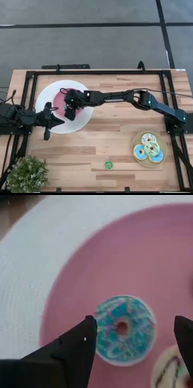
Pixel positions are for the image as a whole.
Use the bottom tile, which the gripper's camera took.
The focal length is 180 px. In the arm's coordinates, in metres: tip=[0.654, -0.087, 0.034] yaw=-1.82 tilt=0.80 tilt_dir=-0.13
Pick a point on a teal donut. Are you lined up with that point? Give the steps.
Teal donut: at (123, 328)
Going straight down, the gripper lands at: (136, 325)
Error right in the image ≈ -0.009 m
Error up in the image ≈ -0.001 m
Image right, in the arm's axes = (cos(yaw), sin(yaw)) = (cos(-1.82), sin(-1.82)) = (-0.247, -0.969)
Image up, in the arm's axes = (-sin(yaw), cos(yaw)) = (0.969, -0.247)
Move = error right * image right + error up * image up = -0.009 * (-0.247, -0.969) + (-0.001) * (0.969, -0.247) = (0.001, 0.009) m
Target = tip + move = (0.654, -0.087) + (0.001, 0.009) = (0.655, -0.078) m
Distance to move = sqrt(0.001^2 + 0.009^2) = 0.009 m
Lined up (within 0.02 m)? 0.009 < 0.02, so yes
